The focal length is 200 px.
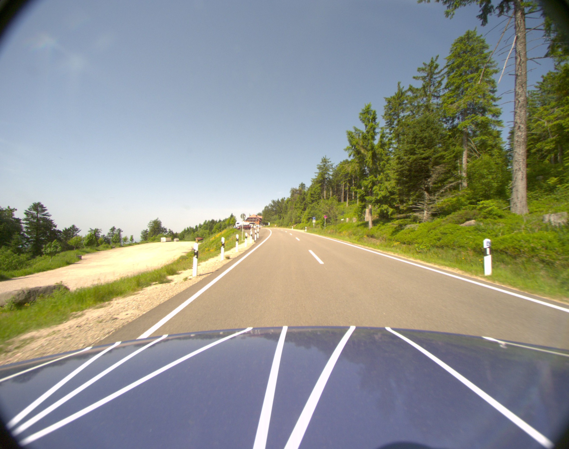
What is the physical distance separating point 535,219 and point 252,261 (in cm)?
1205

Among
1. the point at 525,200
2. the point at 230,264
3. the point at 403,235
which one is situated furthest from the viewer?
the point at 403,235

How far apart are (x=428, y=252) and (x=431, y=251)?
16cm

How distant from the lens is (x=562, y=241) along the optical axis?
19.3 ft

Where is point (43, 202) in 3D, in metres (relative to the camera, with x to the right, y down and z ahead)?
(-95.73, -9.43, 79.08)

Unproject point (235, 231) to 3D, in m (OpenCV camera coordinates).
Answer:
(-12.28, 1.22, 49.09)

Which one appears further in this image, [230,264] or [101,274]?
[101,274]

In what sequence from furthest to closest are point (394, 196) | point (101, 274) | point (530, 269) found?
1. point (101, 274)
2. point (394, 196)
3. point (530, 269)

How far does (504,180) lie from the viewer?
15.1 meters

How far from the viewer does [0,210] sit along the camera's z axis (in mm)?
64309

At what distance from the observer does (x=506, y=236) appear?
7.59 m

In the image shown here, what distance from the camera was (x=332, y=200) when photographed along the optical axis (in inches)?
1480

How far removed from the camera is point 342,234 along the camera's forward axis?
26052 millimetres

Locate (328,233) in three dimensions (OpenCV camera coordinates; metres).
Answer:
(6.78, 1.08, 31.32)

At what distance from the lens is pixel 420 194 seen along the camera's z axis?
13394 mm

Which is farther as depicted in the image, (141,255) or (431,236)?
(141,255)

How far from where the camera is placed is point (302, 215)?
77.2 meters

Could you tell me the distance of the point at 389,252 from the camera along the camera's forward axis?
11.2 meters

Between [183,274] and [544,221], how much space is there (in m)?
13.9

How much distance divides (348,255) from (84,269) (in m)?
38.4

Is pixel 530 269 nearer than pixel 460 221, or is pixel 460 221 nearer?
pixel 530 269

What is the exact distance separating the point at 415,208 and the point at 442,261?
21.8 feet

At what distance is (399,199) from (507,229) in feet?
23.4
